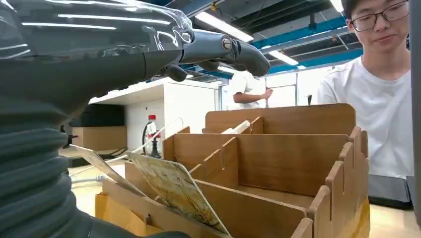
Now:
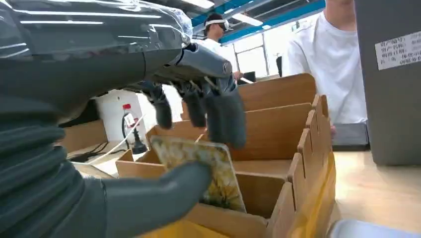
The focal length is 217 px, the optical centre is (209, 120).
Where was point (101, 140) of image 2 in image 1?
[121, 146]
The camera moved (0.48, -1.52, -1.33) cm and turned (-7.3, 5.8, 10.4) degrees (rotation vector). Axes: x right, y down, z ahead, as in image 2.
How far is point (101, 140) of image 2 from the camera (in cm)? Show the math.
In image 1: (121, 146)
Lens distortion: small
Corrected for the turn = (121, 146) rotated by (7.3, -5.8, -10.4) degrees = (100, 137)
Disparity in y = 137 − 140 = -3 px, too small to triangulate
Estimated depth ≈ 98.4 cm
